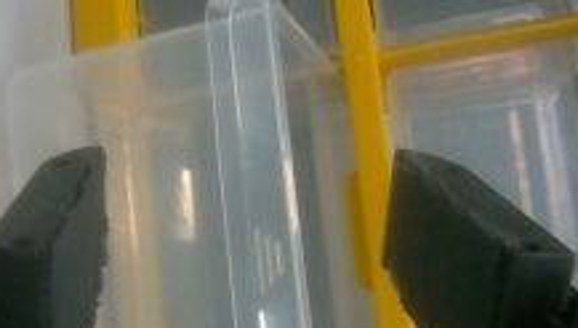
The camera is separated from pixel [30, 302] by 6.5 cm.
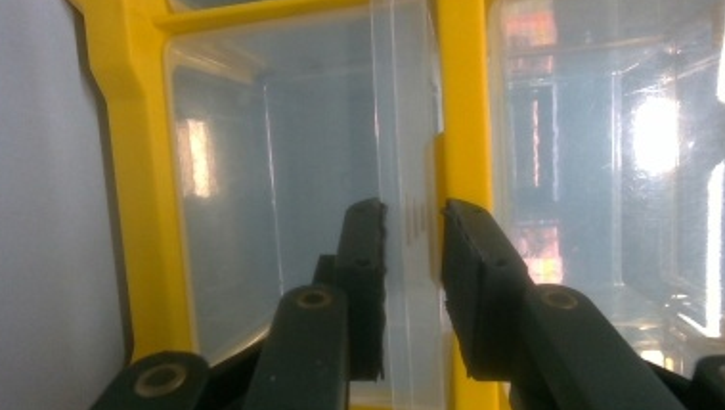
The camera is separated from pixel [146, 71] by 12.3 cm.
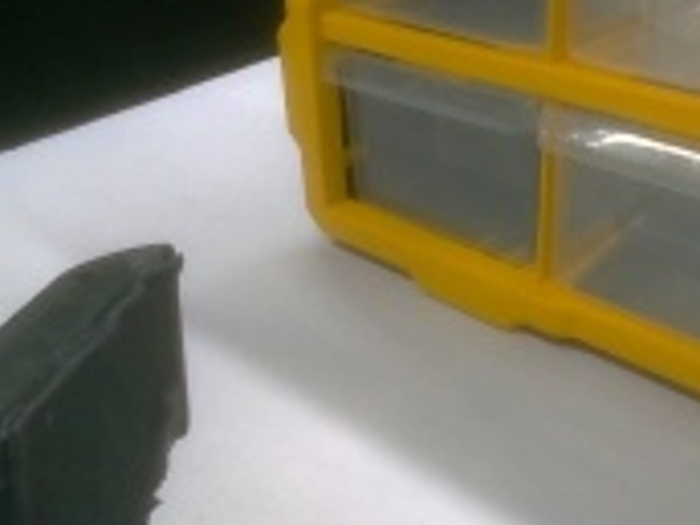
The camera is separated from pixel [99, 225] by 48.5 cm.
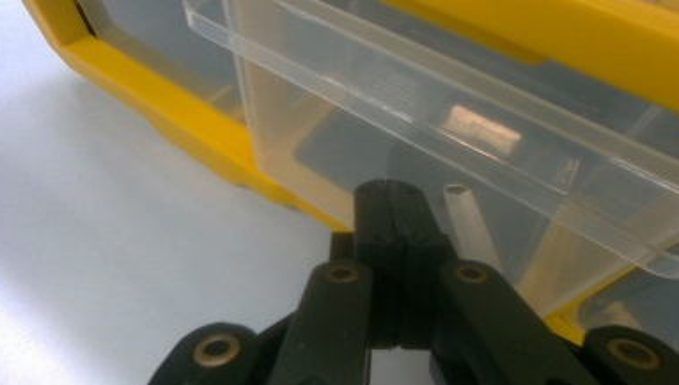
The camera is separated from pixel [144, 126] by 19.7 cm.
